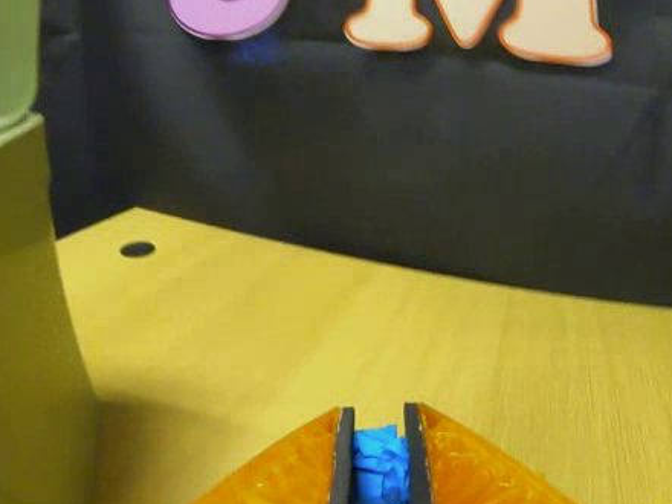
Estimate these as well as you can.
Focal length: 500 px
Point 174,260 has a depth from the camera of 70.6 cm.
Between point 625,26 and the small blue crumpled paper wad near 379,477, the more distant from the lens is point 625,26.
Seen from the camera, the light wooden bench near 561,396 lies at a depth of 42.6 cm.
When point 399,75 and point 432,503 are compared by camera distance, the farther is point 399,75.
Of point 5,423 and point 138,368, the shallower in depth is point 5,423.
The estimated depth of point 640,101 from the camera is 48.2 cm.
